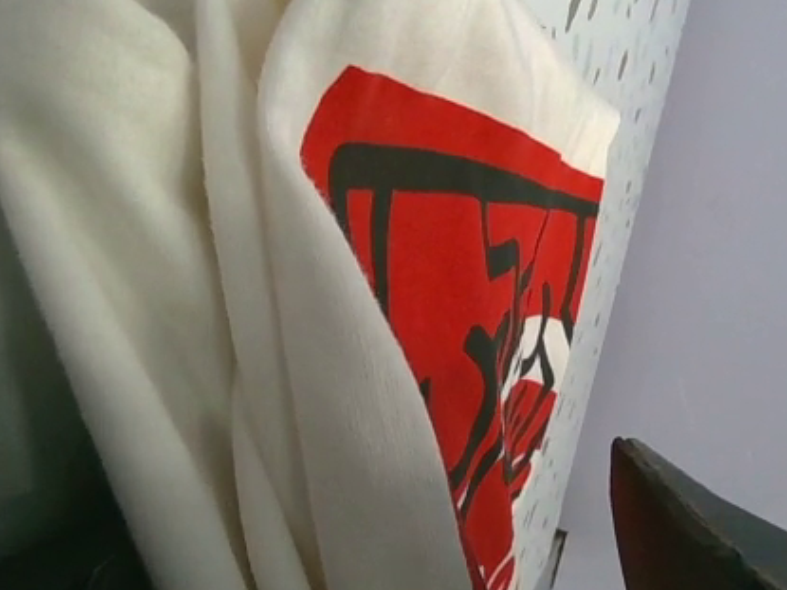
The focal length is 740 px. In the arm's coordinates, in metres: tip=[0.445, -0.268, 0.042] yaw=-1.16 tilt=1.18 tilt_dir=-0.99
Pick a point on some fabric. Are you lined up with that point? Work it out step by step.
Fabric: pixel (296, 156)
Where the gripper would land if lowered vertically: (286, 400)
Gap right in the picture ~ -0.021 m
Gap up in the picture ~ 0.071 m
Picture right, in the arm's axes = (cos(yaw), sin(yaw)) = (cos(-1.16), sin(-1.16)) = (0.399, -0.917)
Picture up, in the arm's axes = (-sin(yaw), cos(yaw)) = (0.917, 0.399)
Move = gap right * picture right + gap up * picture up = -0.021 * (0.399, -0.917) + 0.071 * (0.917, 0.399) = (0.057, 0.048) m
New position = tip + move = (0.445, -0.268) + (0.057, 0.048) = (0.502, -0.220) m
Distance to move = sqrt(0.057**2 + 0.048**2) = 0.075 m
Lined up (within 0.02 m)? 0.075 >= 0.02, so no
